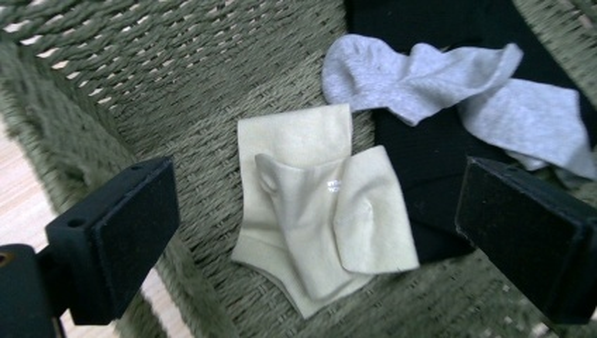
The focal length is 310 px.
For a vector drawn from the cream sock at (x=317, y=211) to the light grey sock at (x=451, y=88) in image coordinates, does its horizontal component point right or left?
Right.
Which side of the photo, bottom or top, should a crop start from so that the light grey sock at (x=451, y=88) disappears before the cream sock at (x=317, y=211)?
Top.
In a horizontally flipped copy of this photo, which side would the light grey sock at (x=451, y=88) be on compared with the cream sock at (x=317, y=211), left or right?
Left.
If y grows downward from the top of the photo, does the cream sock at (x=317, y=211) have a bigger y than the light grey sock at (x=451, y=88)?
Yes.
